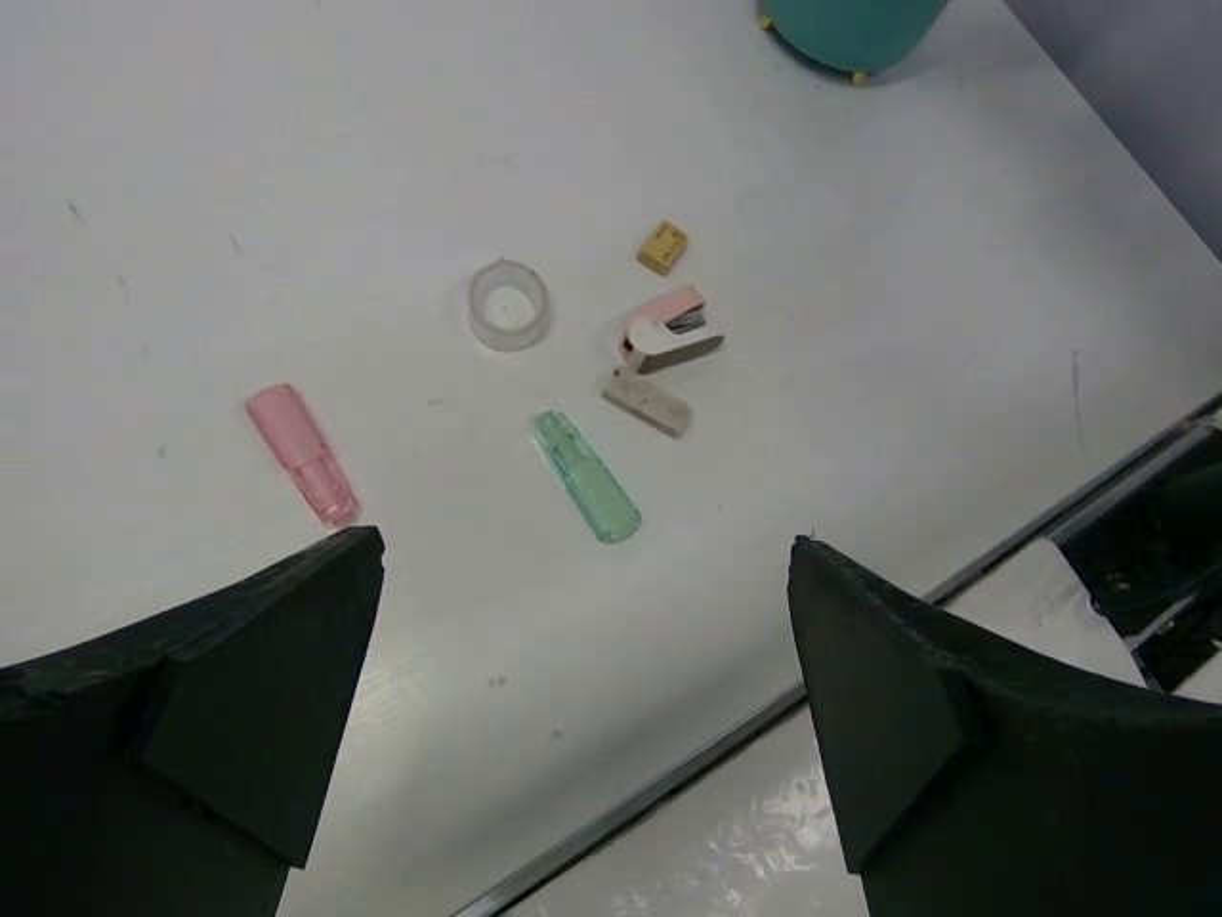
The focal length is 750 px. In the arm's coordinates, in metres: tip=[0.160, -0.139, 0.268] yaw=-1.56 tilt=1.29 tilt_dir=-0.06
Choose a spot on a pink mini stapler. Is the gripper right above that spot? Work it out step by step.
Pink mini stapler: pixel (669, 333)
Where the gripper would land: (475, 689)
Offset right in the image ~ 0.097 m
Offset up in the image ~ 0.207 m
Image right, in the arm's axes = (cos(yaw), sin(yaw)) = (cos(-1.56), sin(-1.56)) = (0.011, -1.000)
Image up, in the arm's axes = (-sin(yaw), cos(yaw)) = (1.000, 0.011)
Move = offset right * image right + offset up * image up = 0.097 * (0.011, -1.000) + 0.207 * (1.000, 0.011) = (0.208, -0.095) m
New position = tip + move = (0.160, -0.139) + (0.208, -0.095) = (0.368, -0.234) m
Distance to move = sqrt(0.208**2 + (-0.095)**2) = 0.229 m
Lined up (within 0.02 m)? 0.229 >= 0.02, so no
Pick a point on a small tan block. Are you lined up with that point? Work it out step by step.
Small tan block: pixel (663, 249)
Where the gripper would land: (475, 689)
Offset right in the image ~ 0.099 m
Offset up in the image ~ 0.281 m
Image right, in the arm's axes = (cos(yaw), sin(yaw)) = (cos(-1.56), sin(-1.56)) = (0.011, -1.000)
Image up, in the arm's axes = (-sin(yaw), cos(yaw)) = (1.000, 0.011)
Move = offset right * image right + offset up * image up = 0.099 * (0.011, -1.000) + 0.281 * (1.000, 0.011) = (0.282, -0.096) m
New position = tip + move = (0.160, -0.139) + (0.282, -0.096) = (0.442, -0.235) m
Distance to move = sqrt(0.282**2 + (-0.096)**2) = 0.298 m
Lined up (within 0.02 m)? 0.298 >= 0.02, so no
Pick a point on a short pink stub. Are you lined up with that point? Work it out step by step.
Short pink stub: pixel (277, 411)
Where the gripper would land: (475, 689)
Offset right in the image ~ -0.116 m
Offset up in the image ~ 0.135 m
Image right, in the arm's axes = (cos(yaw), sin(yaw)) = (cos(-1.56), sin(-1.56)) = (0.011, -1.000)
Image up, in the arm's axes = (-sin(yaw), cos(yaw)) = (1.000, 0.011)
Move = offset right * image right + offset up * image up = -0.116 * (0.011, -1.000) + 0.135 * (1.000, 0.011) = (0.134, 0.117) m
New position = tip + move = (0.160, -0.139) + (0.134, 0.117) = (0.294, -0.022) m
Distance to move = sqrt(0.134**2 + 0.117**2) = 0.178 m
Lined up (within 0.02 m)? 0.178 >= 0.02, so no
